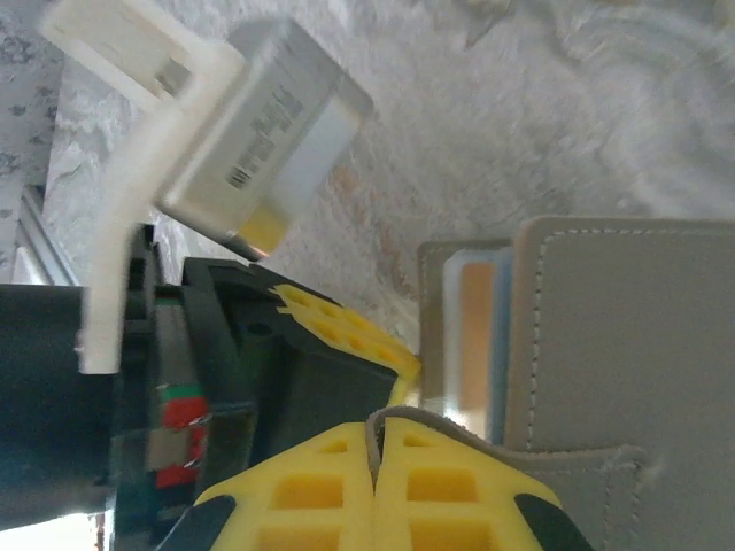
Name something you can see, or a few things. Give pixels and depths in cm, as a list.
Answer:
- grey labelled module [270,132]: 8.0 cm
- card [476,333]: 13.9 cm

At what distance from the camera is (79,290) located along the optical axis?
0.354ft

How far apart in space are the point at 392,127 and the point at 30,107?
0.457 meters

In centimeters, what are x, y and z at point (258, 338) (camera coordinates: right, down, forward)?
(-2.7, 1.5, 10.9)

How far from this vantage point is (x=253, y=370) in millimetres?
109

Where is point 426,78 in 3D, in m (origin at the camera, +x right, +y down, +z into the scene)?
(0.021, -0.071, 0.161)

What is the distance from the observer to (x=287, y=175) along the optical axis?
84mm

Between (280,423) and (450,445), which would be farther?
(280,423)

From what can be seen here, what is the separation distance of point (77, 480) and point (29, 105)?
49.4 cm

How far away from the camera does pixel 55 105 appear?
1.498 feet

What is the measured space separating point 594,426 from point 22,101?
1.836 ft

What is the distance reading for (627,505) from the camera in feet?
0.318

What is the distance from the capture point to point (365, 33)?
0.178m

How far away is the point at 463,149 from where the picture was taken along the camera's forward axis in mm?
152

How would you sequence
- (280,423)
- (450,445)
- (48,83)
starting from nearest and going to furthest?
1. (450,445)
2. (280,423)
3. (48,83)

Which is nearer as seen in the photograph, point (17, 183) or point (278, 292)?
point (278, 292)

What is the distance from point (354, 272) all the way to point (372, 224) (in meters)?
0.022

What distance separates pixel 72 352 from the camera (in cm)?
9.4
